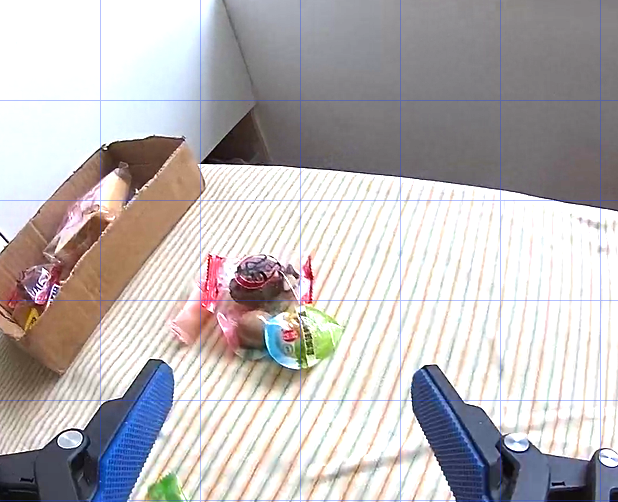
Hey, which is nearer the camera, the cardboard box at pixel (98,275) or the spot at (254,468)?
The closer one is the spot at (254,468).
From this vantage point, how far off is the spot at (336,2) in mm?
Roughly 561 millimeters from the viewpoint.
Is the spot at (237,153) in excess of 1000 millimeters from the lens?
No.
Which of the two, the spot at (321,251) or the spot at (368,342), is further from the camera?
That would be the spot at (321,251).
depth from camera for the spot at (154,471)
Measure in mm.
Maybe 185 millimeters.
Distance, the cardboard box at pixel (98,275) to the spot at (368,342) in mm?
Close to 221 millimeters.
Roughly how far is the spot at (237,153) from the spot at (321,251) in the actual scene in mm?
Around 655 millimeters.
